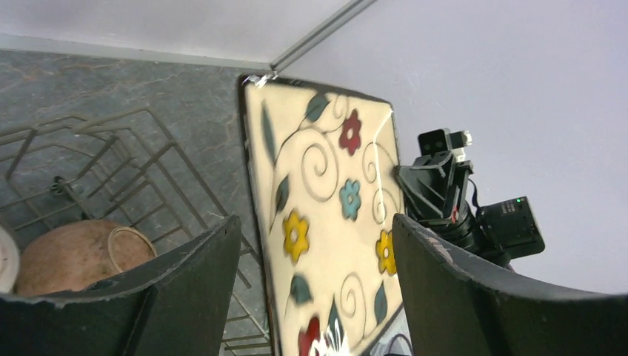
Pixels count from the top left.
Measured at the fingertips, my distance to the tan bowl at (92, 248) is 25.4 cm.
